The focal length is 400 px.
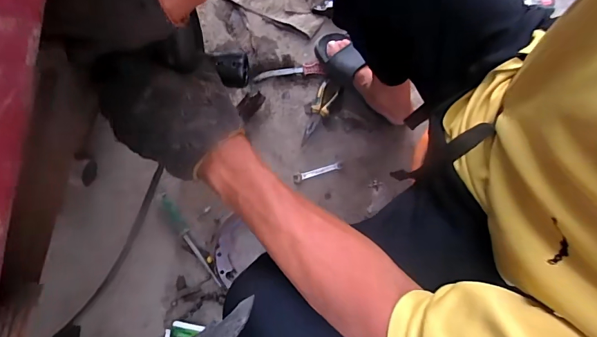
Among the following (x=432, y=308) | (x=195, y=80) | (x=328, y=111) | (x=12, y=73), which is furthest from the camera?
(x=328, y=111)

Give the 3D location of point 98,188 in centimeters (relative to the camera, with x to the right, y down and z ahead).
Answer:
(-43.0, 4.3, 86.0)

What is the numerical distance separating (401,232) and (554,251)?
21.6 centimetres

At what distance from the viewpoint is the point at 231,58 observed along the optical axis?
0.508 meters

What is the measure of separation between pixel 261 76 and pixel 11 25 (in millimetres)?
854

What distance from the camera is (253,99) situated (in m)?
0.920

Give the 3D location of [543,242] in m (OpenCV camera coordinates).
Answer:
(0.192, 0.058, 0.315)

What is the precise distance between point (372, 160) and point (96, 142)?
2.007ft

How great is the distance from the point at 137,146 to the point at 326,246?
8.42 inches

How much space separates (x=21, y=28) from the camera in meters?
0.112

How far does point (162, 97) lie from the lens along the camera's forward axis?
39.2 cm

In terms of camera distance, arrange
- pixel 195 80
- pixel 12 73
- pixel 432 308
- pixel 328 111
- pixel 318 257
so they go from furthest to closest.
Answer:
1. pixel 328 111
2. pixel 195 80
3. pixel 318 257
4. pixel 432 308
5. pixel 12 73

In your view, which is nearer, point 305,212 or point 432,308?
point 432,308

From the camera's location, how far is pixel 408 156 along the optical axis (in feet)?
2.979

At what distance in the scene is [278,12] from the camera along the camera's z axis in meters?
0.973

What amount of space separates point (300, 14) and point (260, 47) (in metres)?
0.123

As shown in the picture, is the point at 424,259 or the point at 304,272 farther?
the point at 424,259

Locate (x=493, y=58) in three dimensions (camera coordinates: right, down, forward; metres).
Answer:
(0.247, -0.140, 0.511)

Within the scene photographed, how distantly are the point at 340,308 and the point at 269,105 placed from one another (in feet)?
2.170

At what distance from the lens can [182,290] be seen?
0.857 metres

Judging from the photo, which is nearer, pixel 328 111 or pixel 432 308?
pixel 432 308

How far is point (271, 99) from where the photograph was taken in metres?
0.958

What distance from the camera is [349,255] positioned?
14.83 inches
